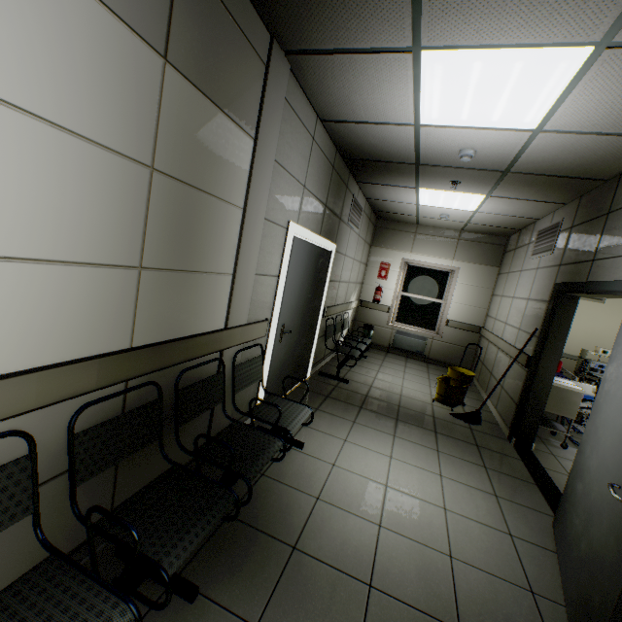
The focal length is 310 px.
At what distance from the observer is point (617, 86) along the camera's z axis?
6.56ft

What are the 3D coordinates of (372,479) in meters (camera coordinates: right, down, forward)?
(0.57, 1.55, 2.85)

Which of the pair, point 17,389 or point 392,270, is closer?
point 17,389

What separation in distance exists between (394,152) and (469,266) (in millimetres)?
4707

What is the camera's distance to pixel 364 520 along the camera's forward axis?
92.7 inches

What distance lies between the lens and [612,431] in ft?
6.55

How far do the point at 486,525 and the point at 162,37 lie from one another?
3869 mm

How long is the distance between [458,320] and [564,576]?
597 centimetres

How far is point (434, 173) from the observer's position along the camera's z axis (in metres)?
4.09

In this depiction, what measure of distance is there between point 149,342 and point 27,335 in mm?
613

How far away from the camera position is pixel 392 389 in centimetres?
537

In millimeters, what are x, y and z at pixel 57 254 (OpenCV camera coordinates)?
(-1010, -227, 1240)

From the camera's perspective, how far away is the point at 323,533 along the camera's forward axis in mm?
2168

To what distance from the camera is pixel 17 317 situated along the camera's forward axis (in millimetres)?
1164

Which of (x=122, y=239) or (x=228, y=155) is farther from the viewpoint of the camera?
(x=228, y=155)

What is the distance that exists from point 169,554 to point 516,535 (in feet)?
8.76

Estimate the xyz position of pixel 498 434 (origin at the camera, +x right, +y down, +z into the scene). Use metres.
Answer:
(2.62, 1.74, 4.36)

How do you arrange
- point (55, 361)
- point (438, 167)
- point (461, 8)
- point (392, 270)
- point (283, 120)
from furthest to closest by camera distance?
point (392, 270) > point (438, 167) > point (283, 120) > point (461, 8) > point (55, 361)

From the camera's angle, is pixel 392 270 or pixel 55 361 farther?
pixel 392 270

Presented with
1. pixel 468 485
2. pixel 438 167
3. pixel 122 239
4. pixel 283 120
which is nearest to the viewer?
pixel 122 239

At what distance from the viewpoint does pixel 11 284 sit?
44.1 inches

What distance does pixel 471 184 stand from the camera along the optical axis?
4211mm

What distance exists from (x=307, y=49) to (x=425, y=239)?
241 inches
